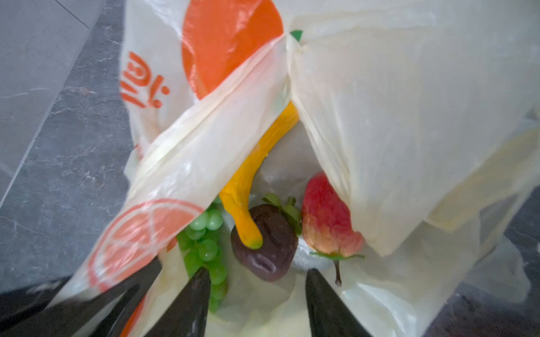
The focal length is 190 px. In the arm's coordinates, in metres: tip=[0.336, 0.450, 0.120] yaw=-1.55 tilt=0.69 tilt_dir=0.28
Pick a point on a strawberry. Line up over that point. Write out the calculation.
Strawberry: at (327, 222)
Going straight down, the gripper lands at: (271, 252)
Offset right in the picture ≈ 0.043 m
Offset up in the picture ≈ 0.021 m
Picture right, in the arm's axes = (cos(yaw), sin(yaw)) = (cos(-1.55), sin(-1.55)) = (0.021, -1.000)
Picture up, in the arm's axes = (-sin(yaw), cos(yaw)) = (1.000, 0.021)
Move = offset right × picture right + offset up × picture up = 0.043 × (0.021, -1.000) + 0.021 × (1.000, 0.021) = (0.022, -0.043) m
New position = tip + move = (0.336, 0.450) + (0.022, -0.043) = (0.358, 0.407) m
Length of the move = √(0.022² + (-0.043)²) = 0.048 m
Lined up before the move (within 0.02 m)? 0.048 ≥ 0.02, so no
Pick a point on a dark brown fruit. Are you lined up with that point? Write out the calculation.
Dark brown fruit: at (263, 248)
Going straight down, the gripper lands at: (271, 252)
Offset right in the picture ≈ -0.006 m
Offset up in the picture ≈ 0.002 m
Picture right, in the arm's axes = (cos(yaw), sin(yaw)) = (cos(-1.55), sin(-1.55)) = (0.021, -1.000)
Picture up, in the arm's axes = (-sin(yaw), cos(yaw)) = (1.000, 0.021)
Move = offset right × picture right + offset up × picture up = -0.006 × (0.021, -1.000) + 0.002 × (1.000, 0.021) = (0.002, 0.006) m
New position = tip + move = (0.336, 0.450) + (0.002, 0.006) = (0.338, 0.456) m
Length of the move = √(0.002² + 0.006²) = 0.006 m
Lined up (within 0.02 m)? 0.006 < 0.02, so yes
